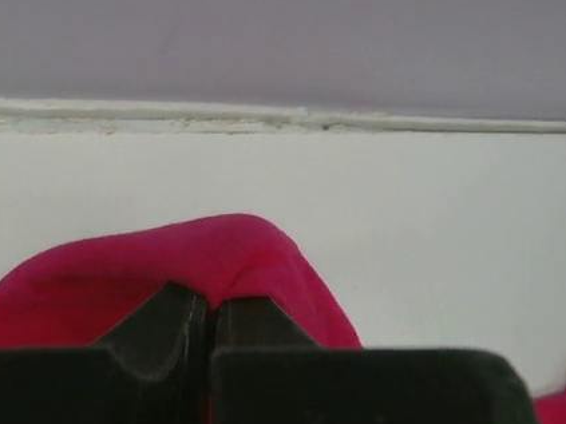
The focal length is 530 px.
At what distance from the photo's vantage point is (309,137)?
0.348m

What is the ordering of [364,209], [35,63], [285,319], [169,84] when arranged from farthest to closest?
[364,209], [169,84], [35,63], [285,319]

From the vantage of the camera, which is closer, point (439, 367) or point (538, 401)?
point (439, 367)

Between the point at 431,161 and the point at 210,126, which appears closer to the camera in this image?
the point at 210,126

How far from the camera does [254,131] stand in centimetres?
33.3

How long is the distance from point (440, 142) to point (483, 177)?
4.2cm

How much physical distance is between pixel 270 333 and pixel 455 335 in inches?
11.61

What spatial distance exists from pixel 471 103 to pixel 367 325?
18.4cm

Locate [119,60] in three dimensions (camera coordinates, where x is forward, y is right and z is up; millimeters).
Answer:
(258, -83, 77)

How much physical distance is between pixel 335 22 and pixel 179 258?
0.563 ft

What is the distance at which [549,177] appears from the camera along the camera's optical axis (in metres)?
0.427

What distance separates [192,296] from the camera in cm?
10.3

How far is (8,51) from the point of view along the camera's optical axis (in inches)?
9.15

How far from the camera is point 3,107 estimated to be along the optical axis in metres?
0.273

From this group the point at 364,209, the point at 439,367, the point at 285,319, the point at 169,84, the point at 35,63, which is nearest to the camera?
the point at 439,367

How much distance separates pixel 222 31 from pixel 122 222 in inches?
4.59

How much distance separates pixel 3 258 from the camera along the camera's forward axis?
0.840 ft

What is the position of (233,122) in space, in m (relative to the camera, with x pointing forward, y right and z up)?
(0.328, -0.032, 0.057)

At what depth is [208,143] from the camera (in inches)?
12.50

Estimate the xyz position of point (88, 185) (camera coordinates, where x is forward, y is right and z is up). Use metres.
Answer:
(0.282, -0.107, 0.015)

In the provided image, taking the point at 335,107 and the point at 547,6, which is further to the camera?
the point at 335,107

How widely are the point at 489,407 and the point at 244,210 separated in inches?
11.19

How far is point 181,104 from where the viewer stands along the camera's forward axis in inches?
12.36
